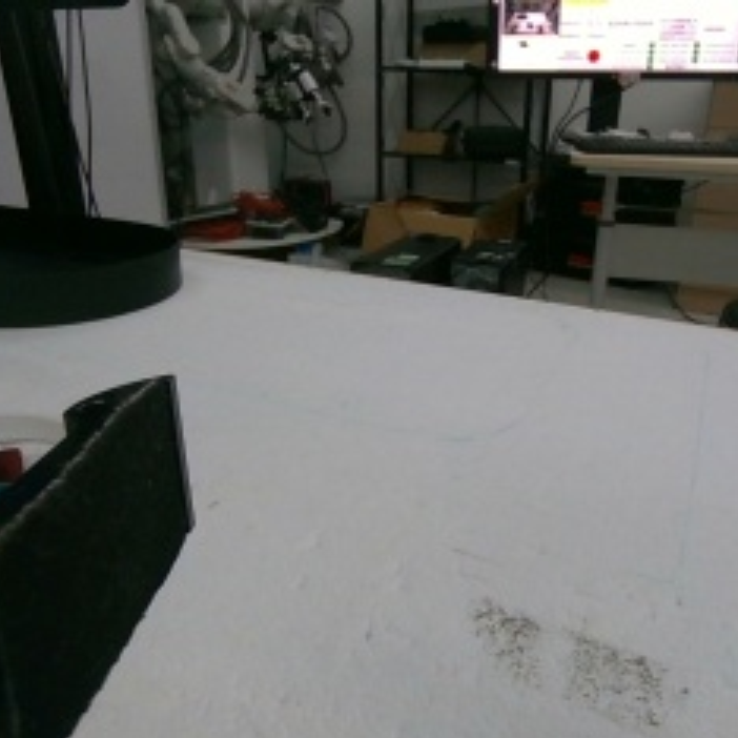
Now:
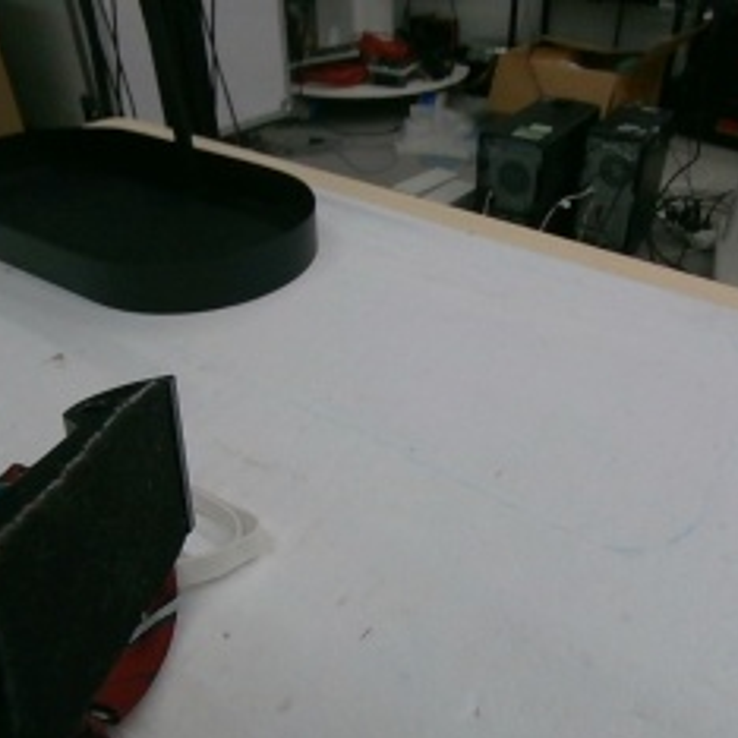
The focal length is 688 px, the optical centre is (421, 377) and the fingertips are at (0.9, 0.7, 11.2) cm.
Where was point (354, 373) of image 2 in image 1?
[213, 355]
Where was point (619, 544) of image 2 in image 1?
[451, 436]
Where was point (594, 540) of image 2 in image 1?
[429, 435]
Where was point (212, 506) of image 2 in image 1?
[56, 425]
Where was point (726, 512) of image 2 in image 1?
[546, 412]
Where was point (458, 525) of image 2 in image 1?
[306, 435]
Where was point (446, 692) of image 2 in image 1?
[289, 533]
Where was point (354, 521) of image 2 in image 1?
[207, 439]
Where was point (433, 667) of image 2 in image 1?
[278, 518]
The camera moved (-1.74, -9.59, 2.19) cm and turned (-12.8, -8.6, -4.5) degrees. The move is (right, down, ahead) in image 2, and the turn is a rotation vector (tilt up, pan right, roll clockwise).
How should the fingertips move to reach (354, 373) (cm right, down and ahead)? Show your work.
In image 1: (213, 355)
Lens distortion: small
Corrected for the turn = (213, 355) rotated by (12.8, 8.6, 4.5) degrees = (325, 188)
Parallax in y = 188 - 373 = -185 px
Pixels from centre = 188 - 377 = -189 px
Depth = (focal length * move down - pixels from centre * move ahead) / parallax = (688 * (-9.59) - (-189) * 2.19) / (-185) = (-6597.92 - (-413.91)) / (-185) = -6184.01 / (-185) = 33.4 cm
Right of the camera = (x - centre x) * depth / focal length = (354 - 421) * 33.4 / 688 = -3.3 cm
Down from the camera = (y - centre y) * depth / focal length = (373 - 377) * 33.4 / 688 = -0.2 cm
From the fingertips = (right, down, depth) - fingertips = (-3.3, -0.2, 33.4) - (0.9, 0.7, 11.2) = (-4.2, -0.9, 22.2) cm
Would closing now pinch that exact spot? no
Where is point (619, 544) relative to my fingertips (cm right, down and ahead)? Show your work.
In image 1: (451, 436)
Lens distortion: small
Corrected for the turn = (451, 436) rotated by (12.8, 8.6, 4.5) degrees = (558, 287)
Parallax in y = 287 - 544 = -257 px
Pixels from centre = 287 - 377 = -90 px
Depth = (focal length * move down - pixels from centre * move ahead) / parallax = (688 * (-9.59) - (-90) * 2.19) / (-257) = (-6597.92 - (-197.1)) / (-257) = -6400.82 / (-257) = 24.9 cm
Right of the camera = (x - centre x) * depth / focal length = (619 - 421) * 24.9 / 688 = 7.2 cm
Down from the camera = (y - centre y) * depth / focal length = (544 - 377) * 24.9 / 688 = 6.0 cm
From the fingertips = (right, down, depth) - fingertips = (7.2, 6.0, 24.9) - (0.9, 0.7, 11.2) = (6.3, 5.3, 13.7) cm
Would closing now pinch that exact spot? no
